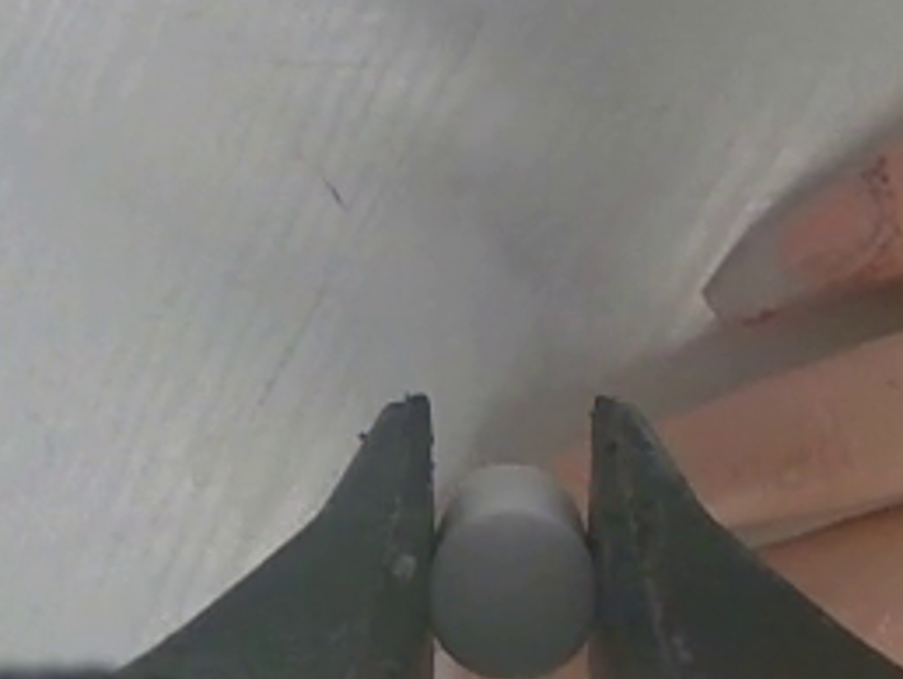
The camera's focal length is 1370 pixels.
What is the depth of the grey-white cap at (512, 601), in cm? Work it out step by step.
Physical size ≈ 1.8 cm
Edge pixels: (512, 467), (512, 677)
Size in the image = 677 − 467 = 210 px
Depth = focal length × physical size / size in the image = 1370 × 1.8 / 210 = 11.7 cm
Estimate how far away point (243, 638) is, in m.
0.085
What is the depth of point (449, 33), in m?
0.170
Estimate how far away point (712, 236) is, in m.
0.174
